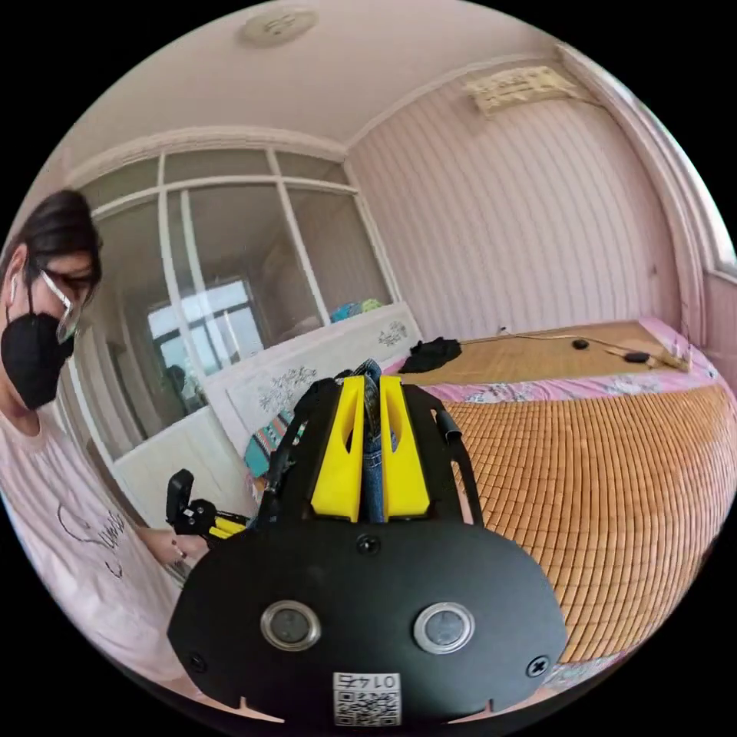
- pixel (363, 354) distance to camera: 1.76 m
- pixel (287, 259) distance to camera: 1.51 m
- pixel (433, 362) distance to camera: 1.64 m
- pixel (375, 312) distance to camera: 1.95 m
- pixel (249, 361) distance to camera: 1.21 m
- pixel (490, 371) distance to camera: 1.15 m
